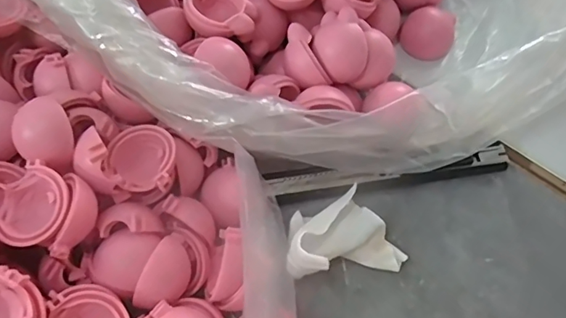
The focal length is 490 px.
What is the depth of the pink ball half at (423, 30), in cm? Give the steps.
Endpoints: (399, 34), (454, 33)
Physical span ≈ 3.0 cm
Span in the image = √((454 - 399)² + (34 - 33)²) = 55 px
Depth = focal length · physical span / span in the image = 490 · 3.0 / 55 = 26.7 cm
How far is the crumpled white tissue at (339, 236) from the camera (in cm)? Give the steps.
Endpoints: (287, 256), (407, 256)
Physical span ≈ 5.2 cm
Span in the image = 407 - 287 = 120 px
Depth = focal length · physical span / span in the image = 490 · 5.2 / 120 = 21.2 cm
